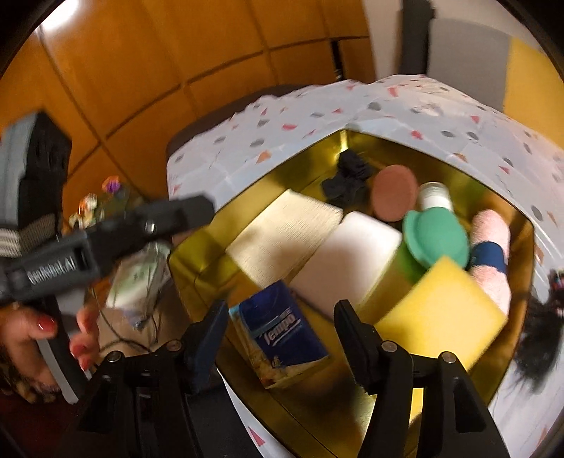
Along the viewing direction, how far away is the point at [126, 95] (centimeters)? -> Close to 49.0 centimeters.
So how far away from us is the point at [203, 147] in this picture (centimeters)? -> 47.0 centimeters from the camera.
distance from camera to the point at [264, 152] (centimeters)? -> It's 34.1 centimeters away.
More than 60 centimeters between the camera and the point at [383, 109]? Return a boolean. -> false
